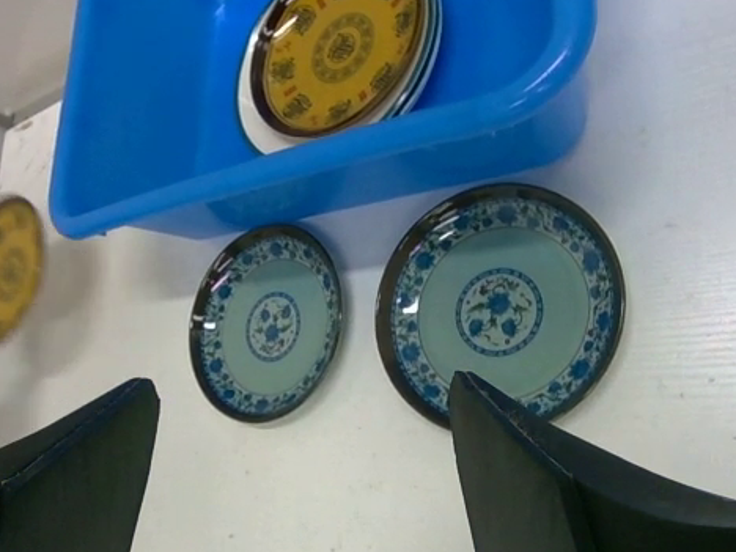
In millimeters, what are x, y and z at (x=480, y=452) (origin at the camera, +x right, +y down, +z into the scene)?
(22, 34, 120)

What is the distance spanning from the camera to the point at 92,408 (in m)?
0.116

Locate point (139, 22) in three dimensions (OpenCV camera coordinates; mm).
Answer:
(-197, -218, 531)

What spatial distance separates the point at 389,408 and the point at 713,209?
21.5cm

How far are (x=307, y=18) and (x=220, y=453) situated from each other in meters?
0.347

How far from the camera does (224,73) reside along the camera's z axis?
57.1 cm

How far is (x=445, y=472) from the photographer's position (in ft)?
1.226

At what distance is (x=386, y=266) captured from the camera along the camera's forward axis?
433 mm

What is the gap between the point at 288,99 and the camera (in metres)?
0.480

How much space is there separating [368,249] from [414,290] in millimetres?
54

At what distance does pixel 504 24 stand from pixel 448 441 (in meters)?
0.274

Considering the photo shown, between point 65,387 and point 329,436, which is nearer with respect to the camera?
point 329,436

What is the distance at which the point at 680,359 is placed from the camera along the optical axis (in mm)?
324

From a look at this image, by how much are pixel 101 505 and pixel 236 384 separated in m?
0.373

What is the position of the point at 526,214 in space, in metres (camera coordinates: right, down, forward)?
(0.093, -0.036, 0.379)

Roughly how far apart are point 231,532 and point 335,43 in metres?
0.373

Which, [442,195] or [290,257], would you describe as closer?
[442,195]

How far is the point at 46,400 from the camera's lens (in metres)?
0.617

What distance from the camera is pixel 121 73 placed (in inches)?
20.09

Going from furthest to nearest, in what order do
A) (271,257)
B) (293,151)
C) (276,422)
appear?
(271,257)
(276,422)
(293,151)

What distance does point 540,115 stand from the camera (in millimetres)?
322

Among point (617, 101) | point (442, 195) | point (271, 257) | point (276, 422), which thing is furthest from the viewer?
point (271, 257)

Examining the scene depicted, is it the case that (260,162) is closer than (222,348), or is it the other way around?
(260,162)
